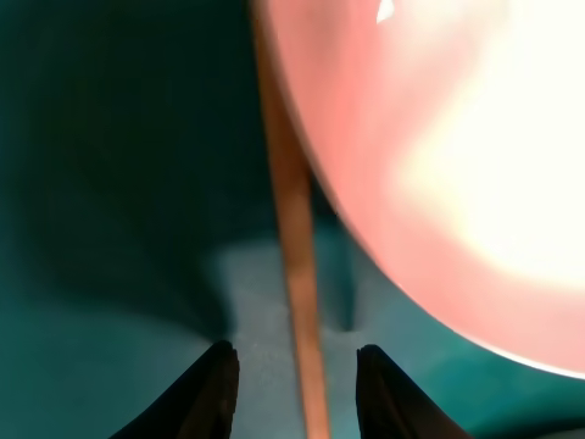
> Compute the depth of the plate at (492,183) in camera coordinates. A rough figure will do. Don't use digits.
Eighty-five millimetres
> I'm wondering how far the plate at (492,183) is from the chopstick at (288,220). A rough figure will do. Don't use digits.
Forty-six millimetres
> What distance separates the spot at pixel (257,401) from the camera? A rough figure will do. Don't use digits.
One hundred twelve millimetres
